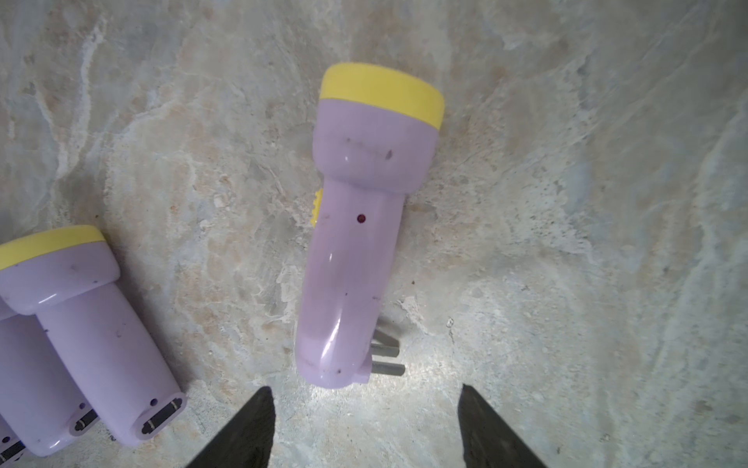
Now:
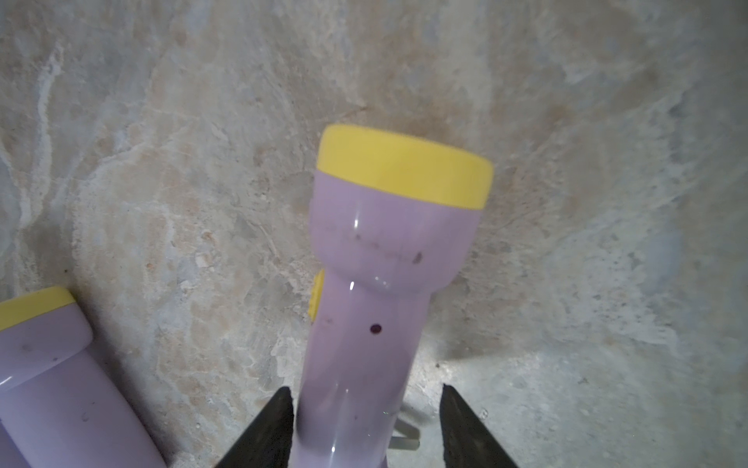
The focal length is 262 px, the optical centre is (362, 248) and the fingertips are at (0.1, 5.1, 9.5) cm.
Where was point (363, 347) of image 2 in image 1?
[352, 234]
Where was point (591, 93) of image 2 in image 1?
[522, 57]
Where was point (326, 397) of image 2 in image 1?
[324, 282]
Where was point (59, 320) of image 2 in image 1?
[93, 252]
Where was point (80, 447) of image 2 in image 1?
[111, 362]
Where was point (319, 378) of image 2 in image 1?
[318, 267]
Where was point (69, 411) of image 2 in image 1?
[102, 329]
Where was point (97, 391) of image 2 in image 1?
[126, 316]
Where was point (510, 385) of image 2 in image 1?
[470, 296]
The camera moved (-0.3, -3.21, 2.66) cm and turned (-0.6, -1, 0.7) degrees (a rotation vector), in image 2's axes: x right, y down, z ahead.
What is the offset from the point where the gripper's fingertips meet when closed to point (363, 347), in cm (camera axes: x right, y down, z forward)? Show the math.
Match in image 1: (352, 234)
Lens distortion: small, but non-square pixels can throw off triangulation
Depth by eye ≈ 7.1 cm
Right of the camera ≈ 0.0 cm
Down from the camera ≈ 2.5 cm
Offset = (right, down, depth) - fingertips = (0.0, 2.5, 7.1) - (0.1, 5.1, 9.5) = (-0.1, -2.6, -2.4) cm
Between the fingers? no
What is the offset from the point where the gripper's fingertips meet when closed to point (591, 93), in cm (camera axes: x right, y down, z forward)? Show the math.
Match in image 1: (522, 57)
Lens distortion: small
Without the rotation = (522, 57) rotated by (0.6, 1, -0.7) degrees = (527, 49)
Disparity in x = 527 - 591 = -64 px
Pixels from centre = 527 - 362 = 165 px
Depth = (focal length · move right - pixels from centre · move ahead) / disparity = (262 · (-0.3) - 165 · 2.66) / (-64) = (-78.6 - 438.9) / (-64) = -517.5 / (-64) = 8.1 cm
Right of the camera ≈ 7.1 cm
Down from the camera ≈ -4.5 cm
Offset = (right, down, depth) - fingertips = (7.1, -4.5, 8.1) - (0.1, 5.1, 9.5) = (7.0, -9.6, -1.4) cm
Between the fingers? no
